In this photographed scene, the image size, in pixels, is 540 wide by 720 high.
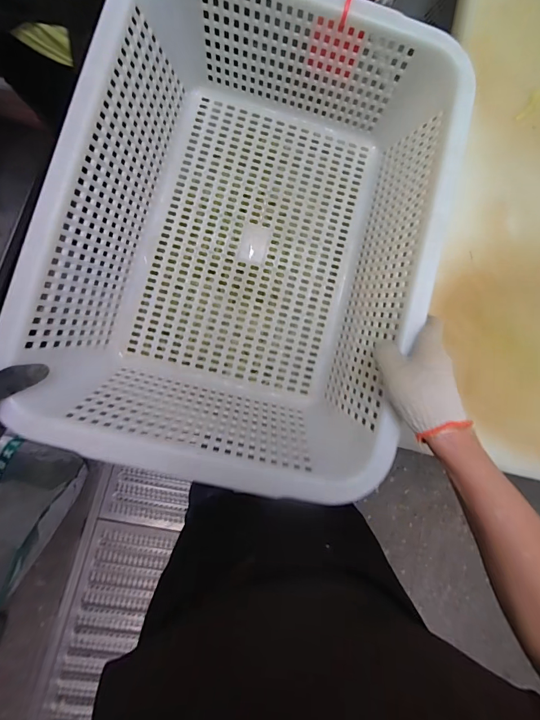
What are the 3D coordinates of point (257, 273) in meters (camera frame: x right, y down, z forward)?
(-0.016, -0.140, 0.553)

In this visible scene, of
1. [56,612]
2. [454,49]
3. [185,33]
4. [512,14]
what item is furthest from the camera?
[56,612]

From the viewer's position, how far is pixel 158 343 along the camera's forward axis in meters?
0.556

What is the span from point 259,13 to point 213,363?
0.460 metres

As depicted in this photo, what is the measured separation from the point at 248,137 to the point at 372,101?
0.193 meters

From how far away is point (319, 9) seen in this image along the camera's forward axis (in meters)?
0.348

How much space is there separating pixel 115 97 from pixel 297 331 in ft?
1.238

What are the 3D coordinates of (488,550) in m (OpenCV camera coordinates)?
(0.193, 0.158, 0.348)

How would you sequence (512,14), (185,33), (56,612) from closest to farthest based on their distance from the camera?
(185,33) < (512,14) < (56,612)

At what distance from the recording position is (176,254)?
539 millimetres

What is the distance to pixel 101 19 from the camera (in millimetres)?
326

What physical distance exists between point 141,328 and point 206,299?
0.102 meters

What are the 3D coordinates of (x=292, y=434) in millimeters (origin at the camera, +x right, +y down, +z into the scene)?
(32, 85, 495)

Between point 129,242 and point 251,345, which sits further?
point 251,345

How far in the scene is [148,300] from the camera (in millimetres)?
546

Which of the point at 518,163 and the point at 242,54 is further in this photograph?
the point at 518,163

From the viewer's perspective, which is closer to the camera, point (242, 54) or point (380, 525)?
point (242, 54)

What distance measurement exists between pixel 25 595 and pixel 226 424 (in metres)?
1.252

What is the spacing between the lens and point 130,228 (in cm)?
49.0

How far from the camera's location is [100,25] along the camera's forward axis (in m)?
0.327

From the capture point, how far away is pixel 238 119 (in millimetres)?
513

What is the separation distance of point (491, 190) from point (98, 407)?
0.605 m

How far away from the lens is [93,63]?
335mm
